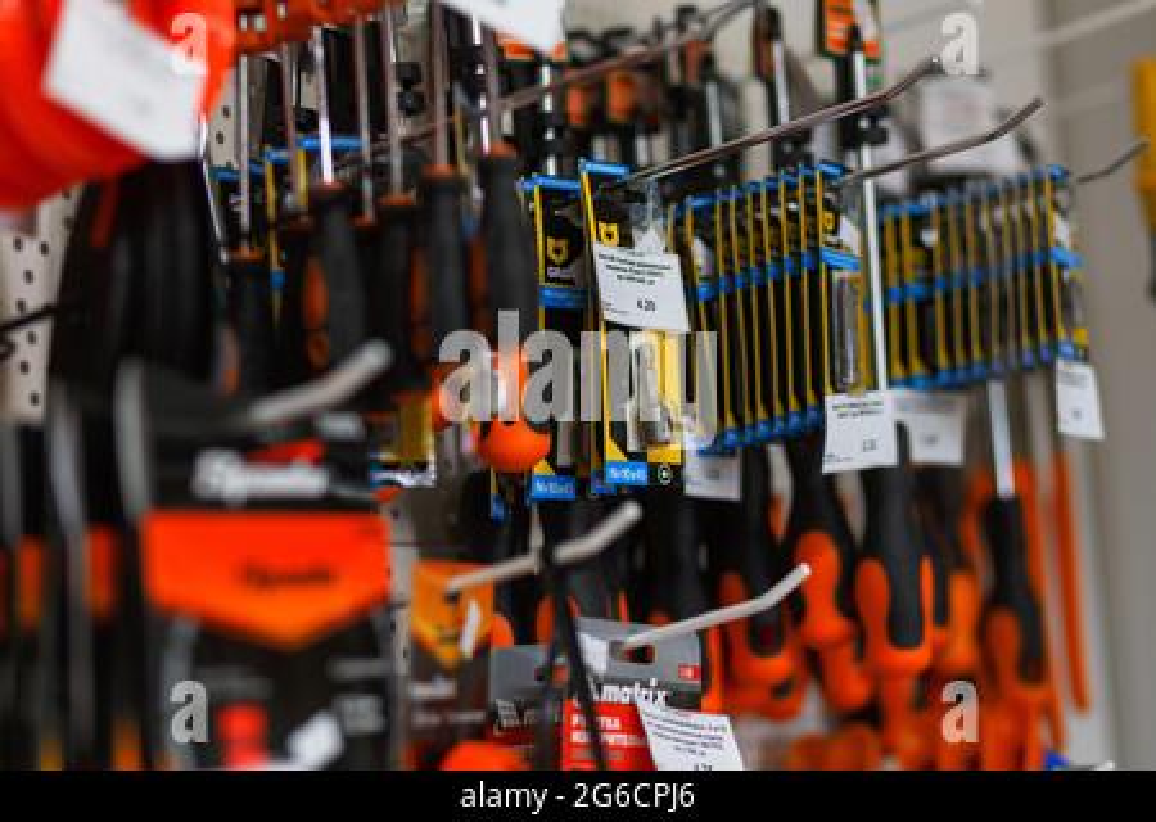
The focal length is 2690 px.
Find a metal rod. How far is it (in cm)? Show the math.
Location: (787, 127)
Opposite edges: (610, 186), (938, 70)
Apparent span = √((938 - 610)² + (186 - 70)²) = 348 px
True span ≈ 14.1 cm
Distance from the camera = focal length × true span / apparent span = 2690 × 14.1 / 348 = 109.0 cm
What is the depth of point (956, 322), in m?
1.326
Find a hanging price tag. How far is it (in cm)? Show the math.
Location: (689, 741)
Opposite edges: (638, 712), (741, 759)
Apparent span = √((741 - 638)² + (759 - 712)²) = 113 px
True span ≈ 4.5 cm
Distance from the camera = focal length × true span / apparent span = 2690 × 4.5 / 113 = 107.1 cm
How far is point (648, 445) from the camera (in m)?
1.092
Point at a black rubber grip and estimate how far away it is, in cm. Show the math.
Location: (751, 553)
Opposite edges: (743, 453), (764, 656)
Apparent span = √((764 - 743)² + (656 - 453)²) = 204 px
True span ≈ 9.2 cm
Distance from the camera = focal length × true span / apparent span = 2690 × 9.2 / 204 = 121.3 cm
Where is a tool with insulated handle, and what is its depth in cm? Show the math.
Location: (828, 576)
Opposite edges: (802, 440), (849, 712)
Apparent span = √((849 - 802)² + (712 - 440)²) = 276 px
True span ≈ 12.4 cm
Distance from the camera = focal length × true span / apparent span = 2690 × 12.4 / 276 = 120.9 cm
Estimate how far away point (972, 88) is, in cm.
151.9
